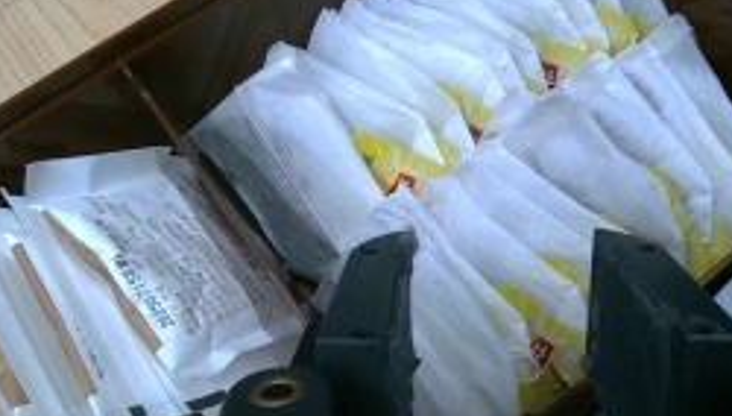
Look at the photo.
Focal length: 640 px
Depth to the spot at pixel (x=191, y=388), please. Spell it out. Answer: Five inches.
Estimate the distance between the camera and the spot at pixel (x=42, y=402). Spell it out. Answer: Five inches.
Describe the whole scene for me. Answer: A dark brown divided box holds rows of white paper sachets with yellow and red markings, packed upright. A separate compartment on the left has white packets with brown stripes and printed text. Two dark gripper fingers reach in from the bottom, and a light wood surface shows at the top left.
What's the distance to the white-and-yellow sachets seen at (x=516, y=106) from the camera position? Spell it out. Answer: Six inches.
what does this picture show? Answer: A dark gripper over a brown compartmented box filled with white paper packets.
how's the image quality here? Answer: Soft, low-res and a bit blurry.
